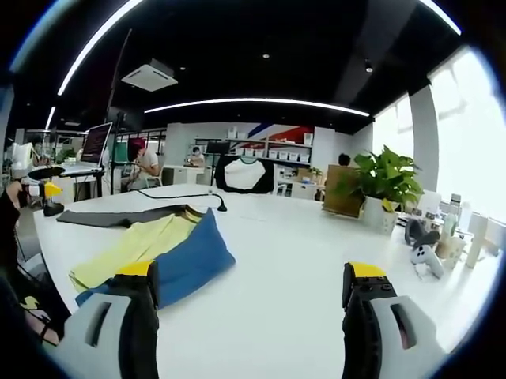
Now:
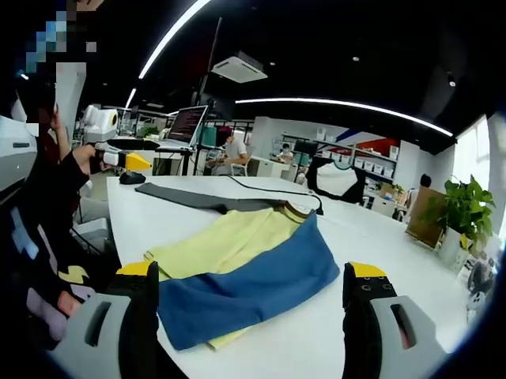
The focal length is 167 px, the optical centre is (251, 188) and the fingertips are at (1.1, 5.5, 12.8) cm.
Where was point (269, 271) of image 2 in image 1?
[167, 269]
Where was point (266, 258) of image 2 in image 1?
[164, 259]
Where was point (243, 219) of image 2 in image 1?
[146, 228]
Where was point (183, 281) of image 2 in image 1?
[96, 289]
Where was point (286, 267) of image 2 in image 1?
[181, 264]
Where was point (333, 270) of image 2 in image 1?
[226, 259]
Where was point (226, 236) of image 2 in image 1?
[130, 246]
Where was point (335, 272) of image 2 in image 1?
[230, 261]
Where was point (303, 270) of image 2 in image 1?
[197, 263]
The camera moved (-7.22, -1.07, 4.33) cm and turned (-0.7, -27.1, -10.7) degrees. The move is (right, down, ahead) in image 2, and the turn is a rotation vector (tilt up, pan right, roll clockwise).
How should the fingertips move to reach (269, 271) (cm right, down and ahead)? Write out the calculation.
Match in image 1: (167, 269)
Lens distortion: too large to triangulate
Depth ≈ 22.8 cm
Right of the camera ≈ 2.8 cm
Down from the camera ≈ 12.4 cm
From the fingertips = (right, down, depth) - fingertips = (2.8, 12.4, 22.8) - (1.1, 5.5, 12.8) = (1.7, 6.9, 10.0) cm
Is that point where the fingertips would close? no
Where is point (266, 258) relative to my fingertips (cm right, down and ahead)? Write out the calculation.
Match in image 1: (164, 259)
Lens distortion: too large to triangulate
Depth ≈ 25.7 cm
Right of the camera ≈ 2.5 cm
Down from the camera ≈ 11.5 cm
From the fingertips = (right, down, depth) - fingertips = (2.5, 11.5, 25.7) - (1.1, 5.5, 12.8) = (1.4, 6.0, 12.9) cm
Is that point where the fingertips would close? no
